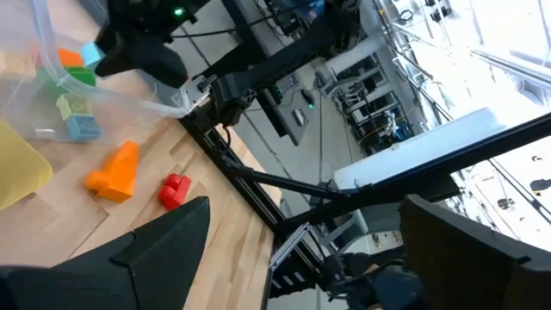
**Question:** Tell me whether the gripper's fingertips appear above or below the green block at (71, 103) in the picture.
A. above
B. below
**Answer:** B

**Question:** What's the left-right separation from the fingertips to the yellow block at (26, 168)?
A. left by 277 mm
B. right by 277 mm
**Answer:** A

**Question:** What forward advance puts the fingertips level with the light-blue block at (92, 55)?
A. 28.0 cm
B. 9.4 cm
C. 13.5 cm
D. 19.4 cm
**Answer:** A

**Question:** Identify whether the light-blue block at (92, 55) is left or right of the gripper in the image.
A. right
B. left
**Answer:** B

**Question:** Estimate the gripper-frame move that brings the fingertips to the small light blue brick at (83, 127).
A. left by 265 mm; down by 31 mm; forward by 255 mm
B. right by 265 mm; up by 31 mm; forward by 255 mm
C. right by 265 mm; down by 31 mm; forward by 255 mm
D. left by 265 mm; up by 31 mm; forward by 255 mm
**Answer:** A

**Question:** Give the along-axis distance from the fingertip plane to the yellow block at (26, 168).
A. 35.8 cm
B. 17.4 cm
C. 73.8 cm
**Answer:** B

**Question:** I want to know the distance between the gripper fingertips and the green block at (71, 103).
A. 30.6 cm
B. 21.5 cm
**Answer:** A

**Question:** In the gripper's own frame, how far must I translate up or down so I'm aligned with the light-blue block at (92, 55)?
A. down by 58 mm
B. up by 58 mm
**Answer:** B

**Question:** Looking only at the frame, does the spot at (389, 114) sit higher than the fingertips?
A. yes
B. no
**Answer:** A

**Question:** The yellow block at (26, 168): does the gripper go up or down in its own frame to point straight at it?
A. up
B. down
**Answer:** B

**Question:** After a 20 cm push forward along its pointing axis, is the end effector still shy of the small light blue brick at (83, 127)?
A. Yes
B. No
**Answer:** A

